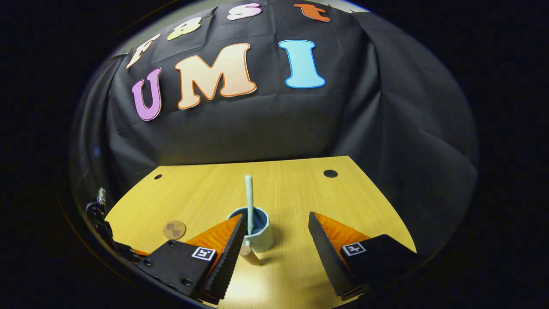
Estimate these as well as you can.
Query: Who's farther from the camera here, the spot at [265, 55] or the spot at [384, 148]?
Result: Farther: the spot at [384, 148]
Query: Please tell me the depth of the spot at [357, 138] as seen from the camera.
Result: Its depth is about 57.1 centimetres.
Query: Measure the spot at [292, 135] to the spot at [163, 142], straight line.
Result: That's roughly 66.7 centimetres.
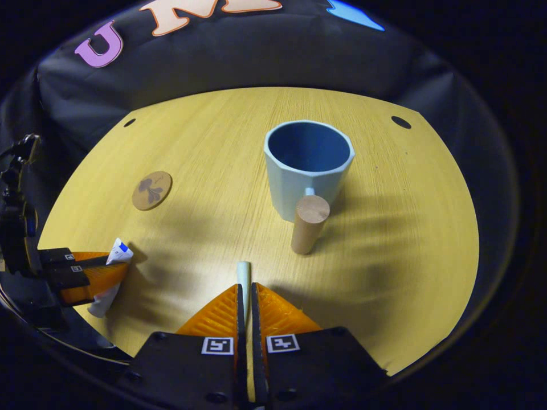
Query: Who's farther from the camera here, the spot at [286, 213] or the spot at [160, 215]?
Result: Farther: the spot at [160, 215]
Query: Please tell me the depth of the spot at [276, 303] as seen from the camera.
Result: Its depth is about 10.5 centimetres.
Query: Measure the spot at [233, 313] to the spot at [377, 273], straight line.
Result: That's roughly 16.6 centimetres.
